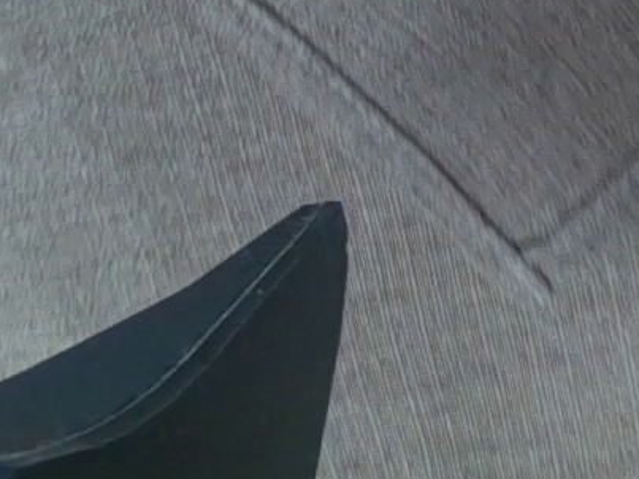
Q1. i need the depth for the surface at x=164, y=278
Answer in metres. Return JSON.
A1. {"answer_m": 0.201}

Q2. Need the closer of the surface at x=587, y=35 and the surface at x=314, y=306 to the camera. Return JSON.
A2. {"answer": "surface at x=314, y=306"}

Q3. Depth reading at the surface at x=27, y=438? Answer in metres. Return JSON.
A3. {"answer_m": 0.076}

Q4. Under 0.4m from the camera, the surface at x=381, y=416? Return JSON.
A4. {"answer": true}

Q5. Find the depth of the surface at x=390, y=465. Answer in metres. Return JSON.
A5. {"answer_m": 0.204}

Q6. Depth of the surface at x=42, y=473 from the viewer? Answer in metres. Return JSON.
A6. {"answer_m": 0.066}

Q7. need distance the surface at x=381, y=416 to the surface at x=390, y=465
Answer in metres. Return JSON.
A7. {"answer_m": 0.011}

